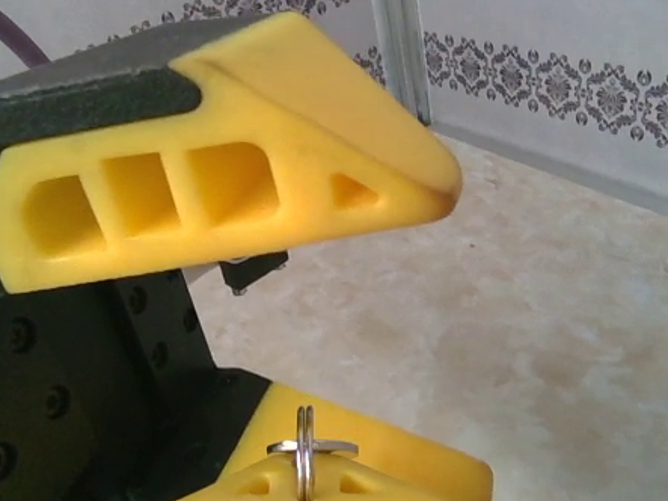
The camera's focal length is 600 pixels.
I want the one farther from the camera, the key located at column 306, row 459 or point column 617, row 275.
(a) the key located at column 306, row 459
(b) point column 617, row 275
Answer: b
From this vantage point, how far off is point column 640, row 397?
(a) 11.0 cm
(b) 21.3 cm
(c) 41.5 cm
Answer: c
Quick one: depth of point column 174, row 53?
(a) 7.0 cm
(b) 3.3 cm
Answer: a
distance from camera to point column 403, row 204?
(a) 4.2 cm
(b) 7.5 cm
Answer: b
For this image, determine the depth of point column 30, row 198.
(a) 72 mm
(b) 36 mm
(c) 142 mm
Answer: a
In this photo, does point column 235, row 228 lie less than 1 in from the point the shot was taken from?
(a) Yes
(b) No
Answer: b
